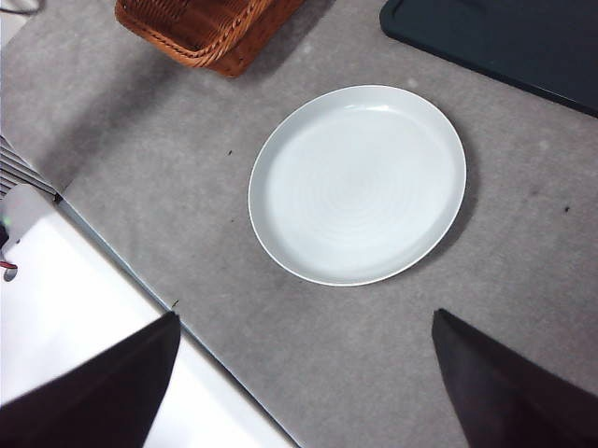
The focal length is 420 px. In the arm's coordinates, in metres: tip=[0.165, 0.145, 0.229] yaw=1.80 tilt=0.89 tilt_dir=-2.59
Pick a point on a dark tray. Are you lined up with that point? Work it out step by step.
Dark tray: at (536, 46)
Where the gripper would land if lowered straight down: (412, 386)
Offset right in the image ≈ 0.131 m
Offset up in the image ≈ 0.262 m
Image right, in the arm's axes = (cos(yaw), sin(yaw)) = (cos(1.80), sin(1.80)) = (-0.227, 0.974)
Image up, in the arm's axes = (-sin(yaw), cos(yaw)) = (-0.974, -0.227)
Move = offset right × image right + offset up × image up = 0.131 × (-0.227, 0.974) + 0.262 × (-0.974, -0.227) = (-0.285, 0.068) m
Target = tip + move = (0.165, 0.145) + (-0.285, 0.068) = (-0.120, 0.213) m
Distance to move = √((-0.285)² + 0.068²) = 0.293 m
Lined up (within 0.02 m)? 0.293 ≥ 0.02, so no
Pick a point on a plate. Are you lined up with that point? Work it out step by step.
Plate: at (358, 179)
Where the gripper would land if lowered straight down: (412, 386)
Offset right in the image ≈ -0.027 m
Offset up in the image ≈ 0.166 m
Image right, in the arm's axes = (cos(yaw), sin(yaw)) = (cos(1.80), sin(1.80)) = (-0.227, 0.974)
Image up, in the arm's axes = (-sin(yaw), cos(yaw)) = (-0.974, -0.227)
Move = offset right × image right + offset up × image up = -0.027 × (-0.227, 0.974) + 0.166 × (-0.974, -0.227) = (-0.156, -0.064) m
Target = tip + move = (0.165, 0.145) + (-0.156, -0.064) = (0.009, 0.081) m
Distance to move = √((-0.156)² + (-0.064)²) = 0.169 m
Lined up (within 0.02 m)? 0.169 ≥ 0.02, so no
